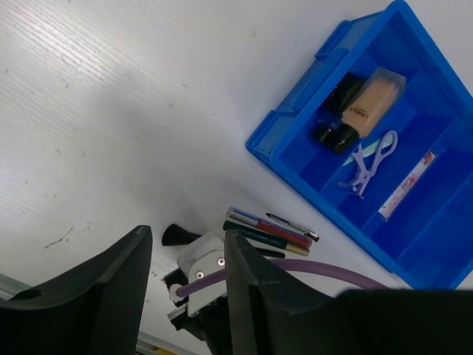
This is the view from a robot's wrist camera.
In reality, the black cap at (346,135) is 3.0 centimeters wide.
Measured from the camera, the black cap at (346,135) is 36.1 centimeters away.
